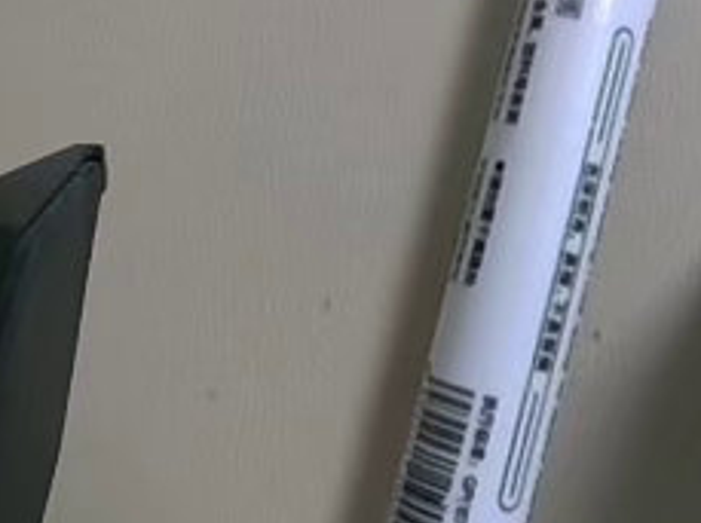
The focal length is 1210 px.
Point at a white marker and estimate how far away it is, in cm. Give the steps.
Pixel: (555, 172)
Opposite edges: (486, 139), (613, 172)
Apparent size = sqrt((613 - 486)^2 + (172 - 139)^2) = 131 px
Physical size ≈ 1.4 cm
Distance = focal length * physical size / apparent size = 1210 * 1.4 / 131 = 12.9 cm
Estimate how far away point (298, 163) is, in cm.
14.3
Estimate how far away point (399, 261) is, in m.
0.139
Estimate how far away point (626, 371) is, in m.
0.133
